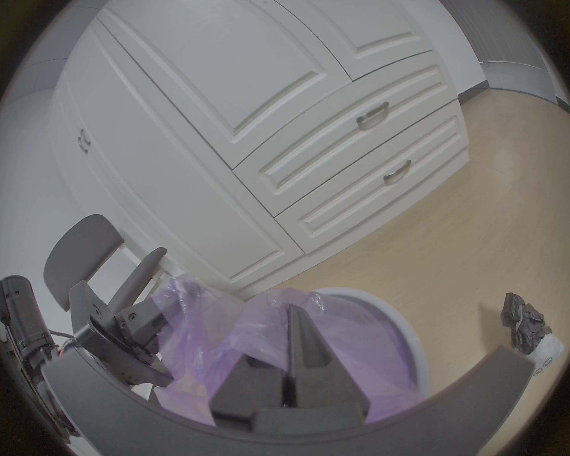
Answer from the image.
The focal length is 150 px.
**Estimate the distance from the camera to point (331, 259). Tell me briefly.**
55.7 cm from the camera.

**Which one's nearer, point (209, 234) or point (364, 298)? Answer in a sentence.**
The nearer one is point (364, 298).

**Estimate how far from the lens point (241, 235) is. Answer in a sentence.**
The camera is 50.1 cm from point (241, 235).

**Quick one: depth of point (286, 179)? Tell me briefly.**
Somewhere near 40.9 cm.

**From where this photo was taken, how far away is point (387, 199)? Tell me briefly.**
Looks like 43.2 cm.

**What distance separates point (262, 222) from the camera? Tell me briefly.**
Roughly 47.6 cm from the viewpoint.

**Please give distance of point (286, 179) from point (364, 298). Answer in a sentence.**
That's roughly 34.4 cm.

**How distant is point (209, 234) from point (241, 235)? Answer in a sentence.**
The distance is about 11.4 cm.

